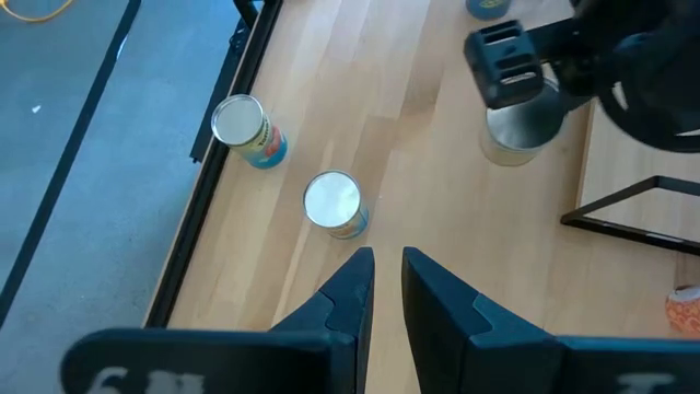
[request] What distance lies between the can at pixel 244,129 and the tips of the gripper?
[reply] About 382 mm
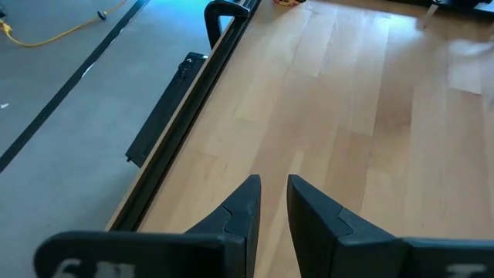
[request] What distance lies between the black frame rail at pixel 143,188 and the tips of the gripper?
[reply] About 243 mm
